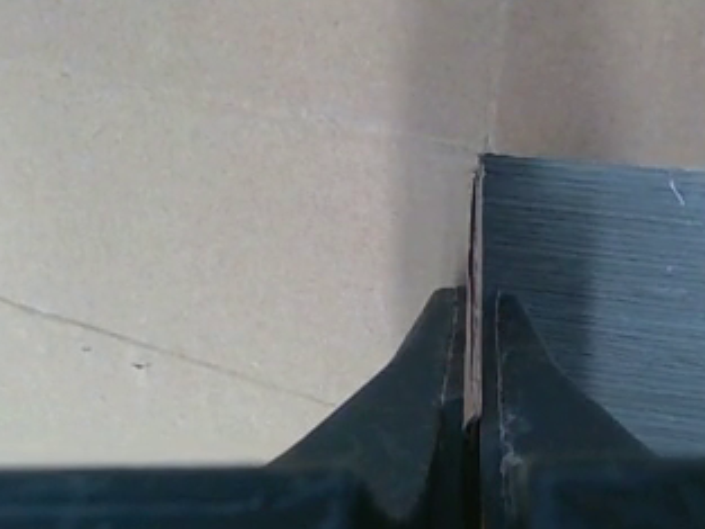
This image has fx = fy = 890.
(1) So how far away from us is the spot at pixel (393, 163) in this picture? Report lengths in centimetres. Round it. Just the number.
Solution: 18
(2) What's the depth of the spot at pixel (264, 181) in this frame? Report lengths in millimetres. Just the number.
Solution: 201
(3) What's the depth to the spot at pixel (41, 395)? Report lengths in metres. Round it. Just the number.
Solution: 0.29
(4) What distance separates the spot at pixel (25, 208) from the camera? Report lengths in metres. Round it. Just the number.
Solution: 0.26
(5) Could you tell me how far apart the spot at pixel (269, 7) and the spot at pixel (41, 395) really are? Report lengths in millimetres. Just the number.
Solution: 162
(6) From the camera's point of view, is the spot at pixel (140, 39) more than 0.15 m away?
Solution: yes
